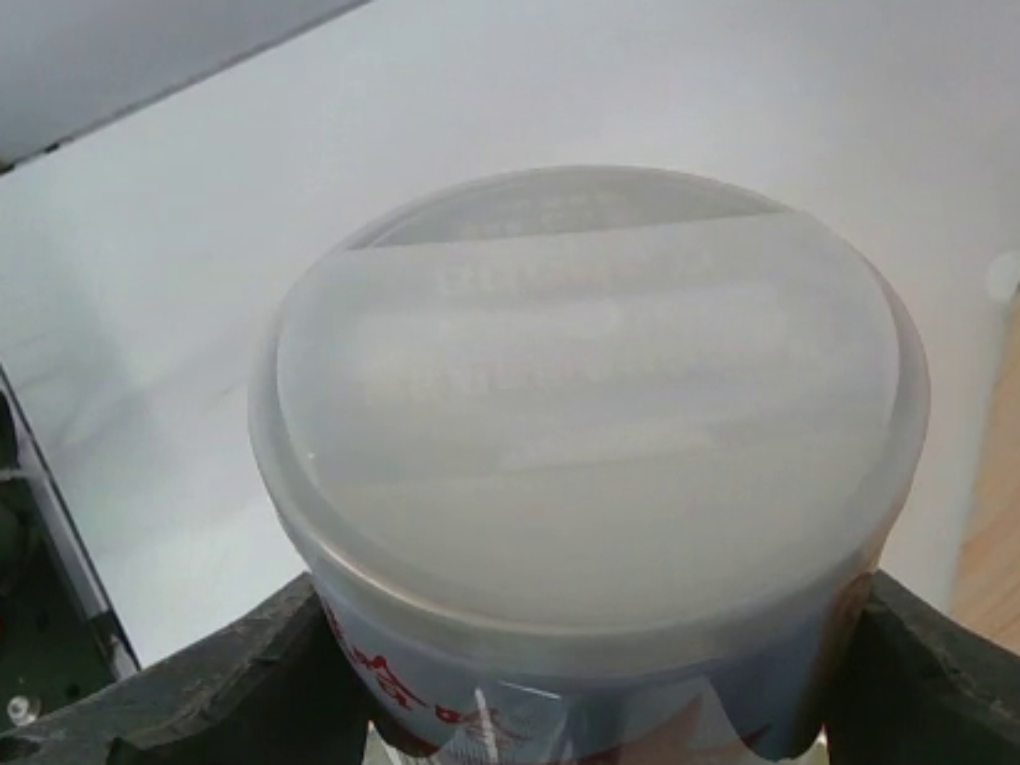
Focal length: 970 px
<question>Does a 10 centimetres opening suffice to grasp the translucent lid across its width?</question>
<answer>Yes.</answer>
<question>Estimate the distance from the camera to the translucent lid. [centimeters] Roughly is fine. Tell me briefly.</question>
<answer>9 centimetres.</answer>
